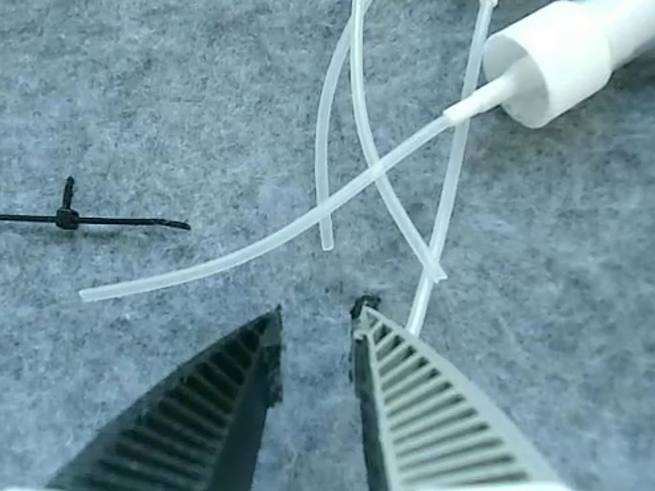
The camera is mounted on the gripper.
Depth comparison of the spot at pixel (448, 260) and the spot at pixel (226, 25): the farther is the spot at pixel (226, 25).
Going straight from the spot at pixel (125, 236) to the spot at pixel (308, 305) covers 5.3 centimetres.
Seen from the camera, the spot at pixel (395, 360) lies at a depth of 11.0 centimetres.
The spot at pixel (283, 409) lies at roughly 13.9 centimetres from the camera.
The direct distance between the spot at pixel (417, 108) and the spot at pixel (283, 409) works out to 8.0 centimetres.
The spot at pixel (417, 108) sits 15.1 centimetres from the camera.
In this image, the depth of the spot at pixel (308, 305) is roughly 14.3 centimetres.
